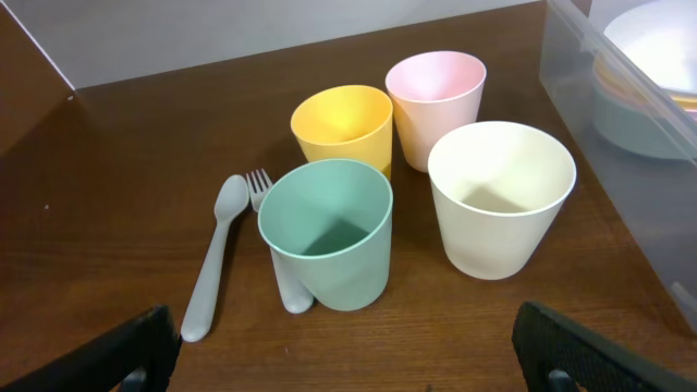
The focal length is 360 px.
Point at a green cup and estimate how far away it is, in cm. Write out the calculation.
Position in the image: (325, 211)
Edges: (321, 302), (327, 159)
Span in pixels = √((327 - 321)² + (302 - 159)²) = 143 px
True span ≈ 9.1 cm
Distance = focal length × true span / span in pixels = 360 × 9.1 / 143 = 22.9 cm
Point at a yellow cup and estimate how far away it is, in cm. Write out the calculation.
Position in the image: (342, 118)
Edges: (293, 114), (391, 134)
Span in pixels = √((391 - 293)² + (134 - 114)²) = 100 px
True span ≈ 7.8 cm
Distance = focal length × true span / span in pixels = 360 × 7.8 / 100 = 28.1 cm
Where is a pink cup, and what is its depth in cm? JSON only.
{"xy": [433, 82], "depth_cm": 31.0}
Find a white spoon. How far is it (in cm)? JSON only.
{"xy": [233, 196], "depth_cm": 33.3}
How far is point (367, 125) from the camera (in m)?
0.294
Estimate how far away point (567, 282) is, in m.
0.228
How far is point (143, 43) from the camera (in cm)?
57.8
